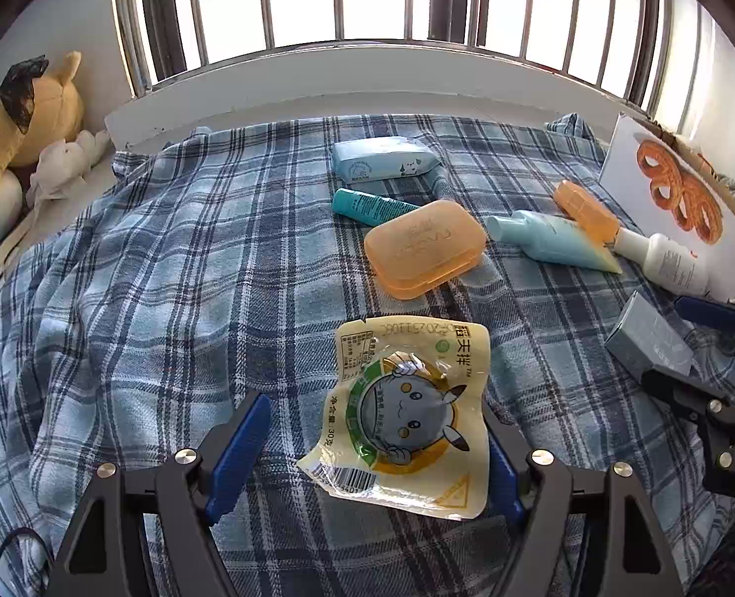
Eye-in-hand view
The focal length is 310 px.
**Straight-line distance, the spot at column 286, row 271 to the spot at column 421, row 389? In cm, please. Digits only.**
11.0

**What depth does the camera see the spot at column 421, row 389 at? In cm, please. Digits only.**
8.7

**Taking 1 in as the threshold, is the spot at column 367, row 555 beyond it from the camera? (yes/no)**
yes

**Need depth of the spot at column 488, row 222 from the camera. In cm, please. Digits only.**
17.4

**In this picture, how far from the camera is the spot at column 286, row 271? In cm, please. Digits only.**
16.7

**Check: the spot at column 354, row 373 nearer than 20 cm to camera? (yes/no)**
yes

